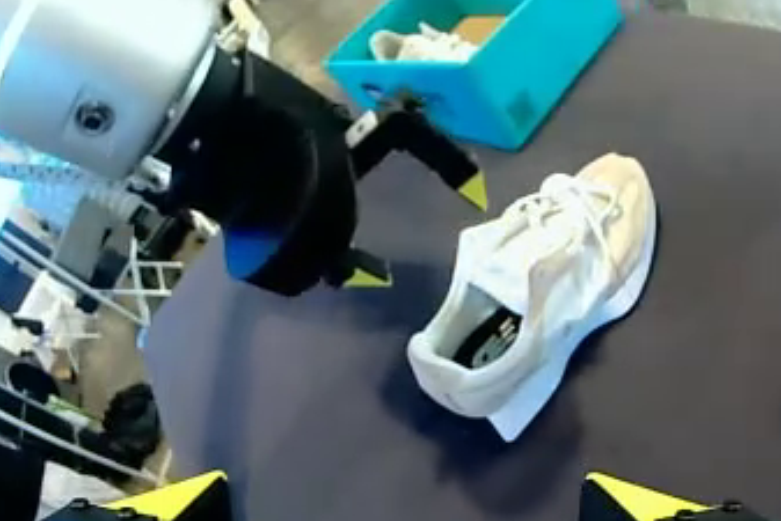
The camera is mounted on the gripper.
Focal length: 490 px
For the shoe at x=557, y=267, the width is 13.0 cm.
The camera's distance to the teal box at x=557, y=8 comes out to 51.1 cm.
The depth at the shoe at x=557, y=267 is 34.7 cm.
